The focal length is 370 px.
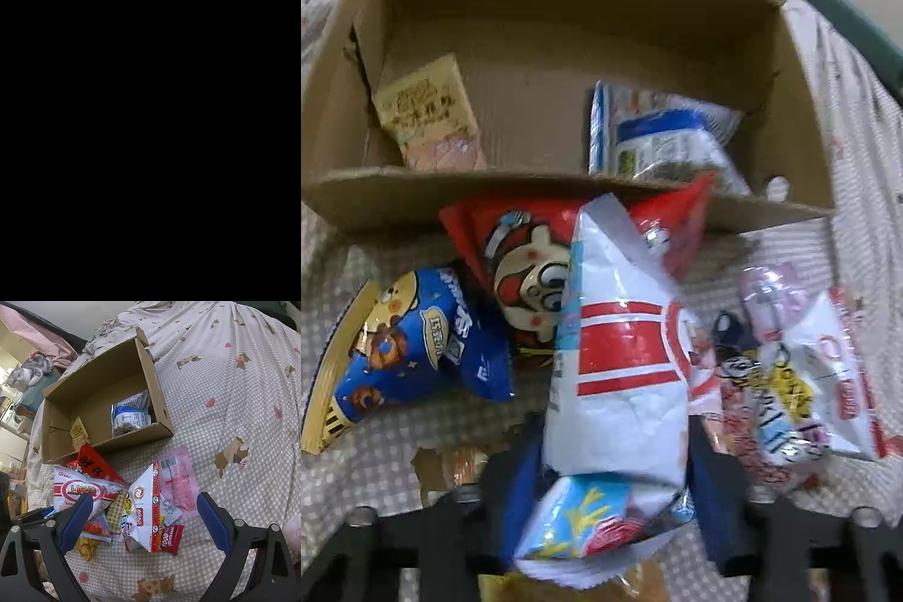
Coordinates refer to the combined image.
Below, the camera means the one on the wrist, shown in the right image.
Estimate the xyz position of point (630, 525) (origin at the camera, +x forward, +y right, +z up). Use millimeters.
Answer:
(78, 7, -54)

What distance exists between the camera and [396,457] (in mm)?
135

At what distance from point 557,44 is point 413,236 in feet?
0.602

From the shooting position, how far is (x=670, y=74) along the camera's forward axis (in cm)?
26.6

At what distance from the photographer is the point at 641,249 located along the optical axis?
11.3 centimetres

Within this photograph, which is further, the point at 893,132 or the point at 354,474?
the point at 893,132

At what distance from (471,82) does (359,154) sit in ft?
0.296

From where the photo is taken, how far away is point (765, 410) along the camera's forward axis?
0.165 meters

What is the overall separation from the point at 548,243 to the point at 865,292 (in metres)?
0.309

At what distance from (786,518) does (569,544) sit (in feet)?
0.161

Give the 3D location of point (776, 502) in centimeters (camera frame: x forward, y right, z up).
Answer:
(6.6, 3.9, -4.4)

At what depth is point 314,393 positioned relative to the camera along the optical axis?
11.0 centimetres

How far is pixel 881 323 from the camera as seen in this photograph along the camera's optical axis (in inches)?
11.02

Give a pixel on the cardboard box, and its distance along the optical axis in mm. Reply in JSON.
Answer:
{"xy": [541, 116], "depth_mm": 223}

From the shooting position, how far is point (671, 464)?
8.5 cm

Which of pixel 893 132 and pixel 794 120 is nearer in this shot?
pixel 794 120

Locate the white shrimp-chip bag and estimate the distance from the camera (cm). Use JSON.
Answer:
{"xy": [623, 378], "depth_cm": 9.1}

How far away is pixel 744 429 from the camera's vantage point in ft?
0.546

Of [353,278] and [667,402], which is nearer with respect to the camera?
[667,402]
